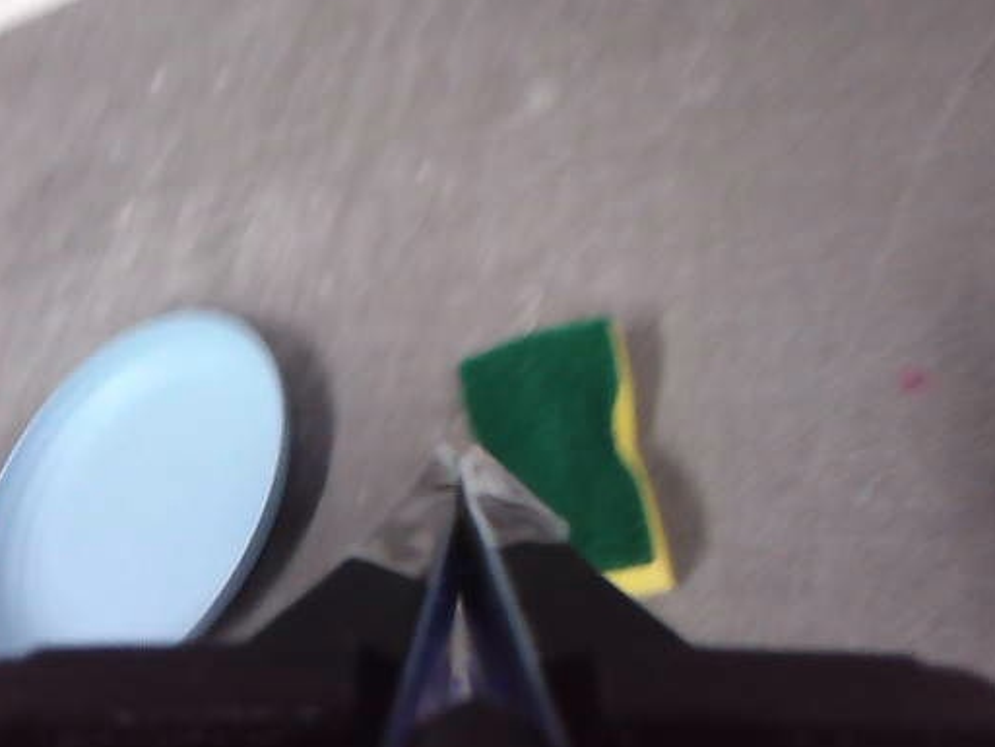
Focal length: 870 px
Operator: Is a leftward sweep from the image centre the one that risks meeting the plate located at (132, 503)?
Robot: Yes.
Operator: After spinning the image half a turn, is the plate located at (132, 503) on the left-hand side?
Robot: No.
